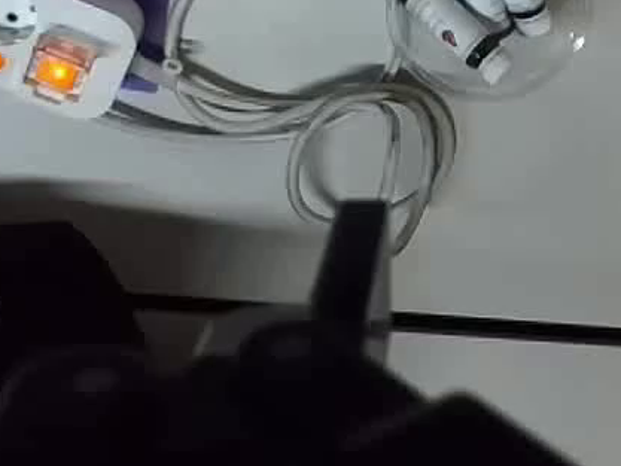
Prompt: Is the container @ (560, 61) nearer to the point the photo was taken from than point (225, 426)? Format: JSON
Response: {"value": false}

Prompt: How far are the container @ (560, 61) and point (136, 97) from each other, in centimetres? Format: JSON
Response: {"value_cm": 27.4}

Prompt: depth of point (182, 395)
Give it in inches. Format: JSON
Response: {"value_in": 4.7}

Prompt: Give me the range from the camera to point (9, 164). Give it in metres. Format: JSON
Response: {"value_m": 0.744}

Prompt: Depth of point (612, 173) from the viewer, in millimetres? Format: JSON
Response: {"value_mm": 752}

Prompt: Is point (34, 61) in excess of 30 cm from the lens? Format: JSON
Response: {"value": true}

